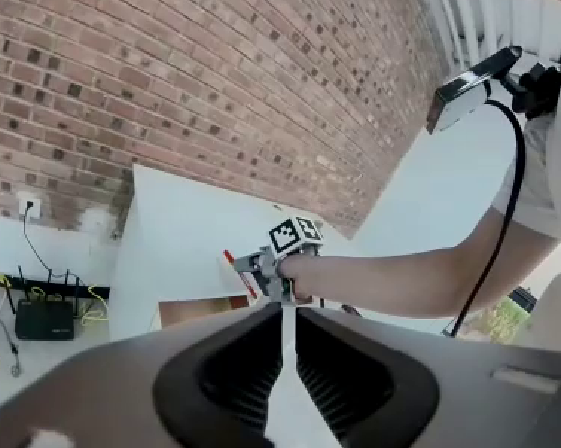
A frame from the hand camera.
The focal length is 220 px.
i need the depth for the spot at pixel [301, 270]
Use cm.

About 38.7cm.

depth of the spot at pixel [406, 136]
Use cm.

About 174.8cm.

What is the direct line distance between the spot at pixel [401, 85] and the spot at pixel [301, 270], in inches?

About 65.7in.

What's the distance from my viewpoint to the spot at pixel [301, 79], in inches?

About 37.0in.

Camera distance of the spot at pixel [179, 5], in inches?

About 20.4in.

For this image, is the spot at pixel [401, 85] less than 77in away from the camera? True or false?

True.

